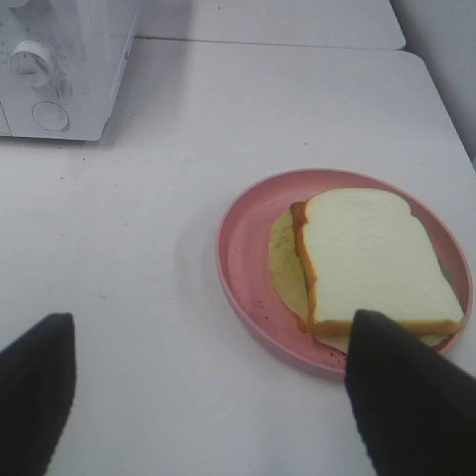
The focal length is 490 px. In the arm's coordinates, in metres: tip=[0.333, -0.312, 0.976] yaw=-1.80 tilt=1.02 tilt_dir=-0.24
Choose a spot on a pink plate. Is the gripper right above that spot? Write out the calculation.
Pink plate: at (237, 258)
Where the gripper would land: below the picture
Error right in the picture ≈ 0.037 m
Error up in the picture ≈ 0.186 m
Picture right, in the arm's axes = (cos(yaw), sin(yaw)) = (cos(-1.80), sin(-1.80)) = (-0.227, -0.974)
Picture up, in the arm's axes = (-sin(yaw), cos(yaw)) = (0.974, -0.227)
Move = error right × picture right + error up × picture up = 0.037 × (-0.227, -0.974) + 0.186 × (0.974, -0.227) = (0.173, -0.078) m
New position = tip + move = (0.333, -0.312) + (0.173, -0.078) = (0.506, -0.390) m
Length of the move = √(0.173² + (-0.078)²) = 0.190 m
Lined up (within 0.02 m)? 0.190 ≥ 0.02, so no
